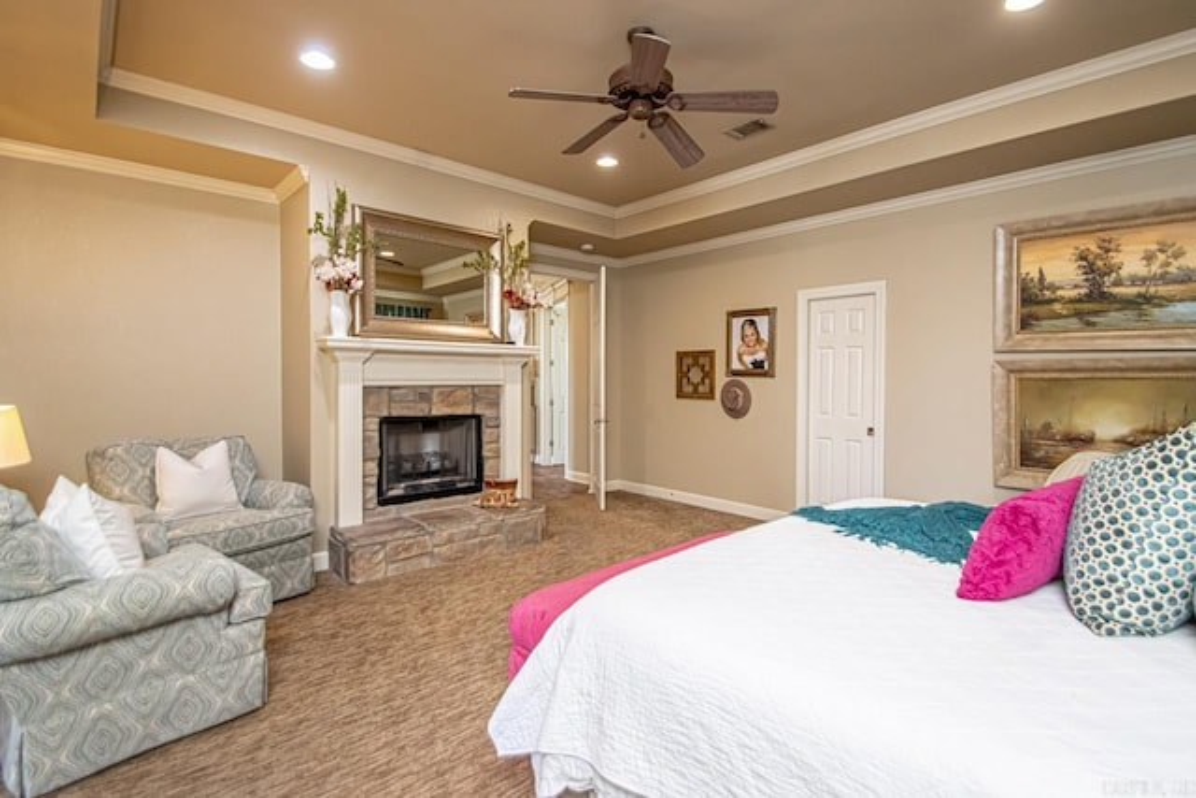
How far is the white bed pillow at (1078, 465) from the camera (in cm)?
281.4
